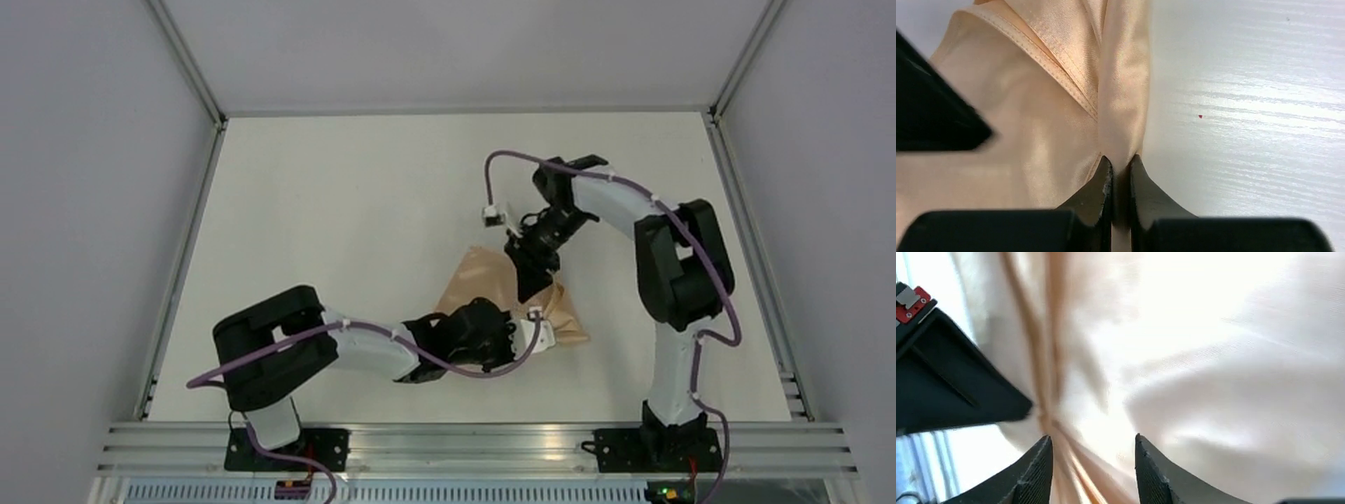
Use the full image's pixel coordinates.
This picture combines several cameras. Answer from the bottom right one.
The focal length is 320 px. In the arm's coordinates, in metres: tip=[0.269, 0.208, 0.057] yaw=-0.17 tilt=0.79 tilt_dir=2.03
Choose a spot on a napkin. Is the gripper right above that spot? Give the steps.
Napkin: pixel (1206, 325)
Going straight down, the gripper lands at: (1135, 418)
Error right in the image ~ 0.037 m
Error up in the image ~ 0.054 m
Image right, in the arm's axes = (cos(yaw), sin(yaw)) = (cos(-0.17), sin(-0.17)) = (0.986, -0.169)
Image up, in the arm's axes = (-sin(yaw), cos(yaw)) = (0.169, 0.986)
Move = error right * image right + error up * image up = 0.037 * (0.986, -0.169) + 0.054 * (0.169, 0.986) = (0.046, 0.047) m
New position = tip + move = (0.269, 0.208) + (0.046, 0.047) = (0.315, 0.255) m
Length of the move = sqrt(0.046**2 + 0.047**2) = 0.066 m
Lined up (within 0.02 m)? 0.066 >= 0.02, so no
